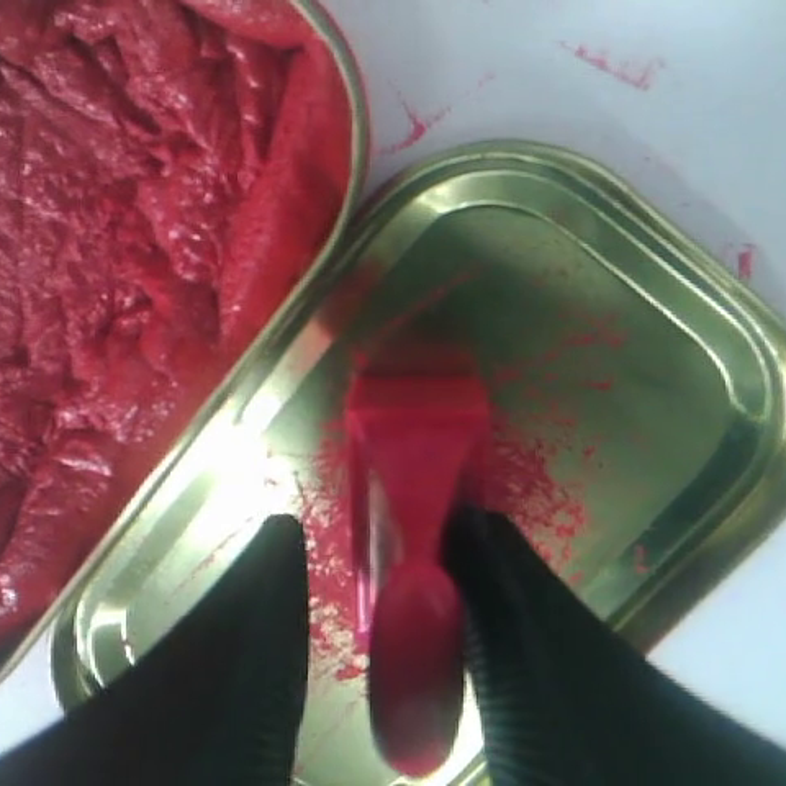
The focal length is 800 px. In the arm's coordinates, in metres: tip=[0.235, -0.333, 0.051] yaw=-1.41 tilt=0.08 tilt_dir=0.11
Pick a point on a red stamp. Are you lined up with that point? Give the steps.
Red stamp: pixel (411, 475)
Where the gripper would land: (383, 571)
Offset right in the image: about 0.004 m
Offset up in the image: about 0.019 m
Image right, in the arm's axes = (cos(yaw), sin(yaw)) = (cos(-1.41), sin(-1.41)) = (0.160, -0.987)
Image up, in the arm's axes = (-sin(yaw), cos(yaw)) = (0.987, 0.160)
Move = offset right * image right + offset up * image up = 0.004 * (0.160, -0.987) + 0.019 * (0.987, 0.160) = (0.019, -0.001) m
Target = tip + move = (0.235, -0.333) + (0.019, -0.001) = (0.254, -0.334) m
Distance to move = sqrt(0.019^2 + (-0.001)^2) = 0.019 m
Lined up (within 0.02 m)? 0.019 < 0.02, so yes
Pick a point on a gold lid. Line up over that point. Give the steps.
Gold lid: pixel (670, 377)
Where the gripper would land: (383, 571)
Offset right in the image: about 0.048 m
Offset up in the image: about 0.024 m
Image right, in the arm's axes = (cos(yaw), sin(yaw)) = (cos(-1.41), sin(-1.41)) = (0.160, -0.987)
Image up, in the arm's axes = (-sin(yaw), cos(yaw)) = (0.987, 0.160)
Move = offset right * image right + offset up * image up = 0.048 * (0.160, -0.987) + 0.024 * (0.987, 0.160) = (0.031, -0.044) m
Target = tip + move = (0.235, -0.333) + (0.031, -0.044) = (0.266, -0.377) m
Distance to move = sqrt(0.031^2 + (-0.044)^2) = 0.054 m
Lined up already (within 0.02 m)? 0.054 >= 0.02, so no
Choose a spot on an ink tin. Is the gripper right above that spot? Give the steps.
Ink tin: pixel (351, 133)
Where the gripper would land: (383, 571)
Offset right in the image: about -0.004 m
Offset up in the image: about 0.062 m
Image right, in the arm's axes = (cos(yaw), sin(yaw)) = (cos(-1.41), sin(-1.41)) = (0.160, -0.987)
Image up, in the arm's axes = (-sin(yaw), cos(yaw)) = (0.987, 0.160)
Move = offset right * image right + offset up * image up = -0.004 * (0.160, -0.987) + 0.062 * (0.987, 0.160) = (0.061, 0.014) m
Target = tip + move = (0.235, -0.333) + (0.061, 0.014) = (0.296, -0.319) m
Distance to move = sqrt(0.061^2 + 0.014^2) = 0.063 m
Lined up (within 0.02 m)? 0.063 >= 0.02, so no
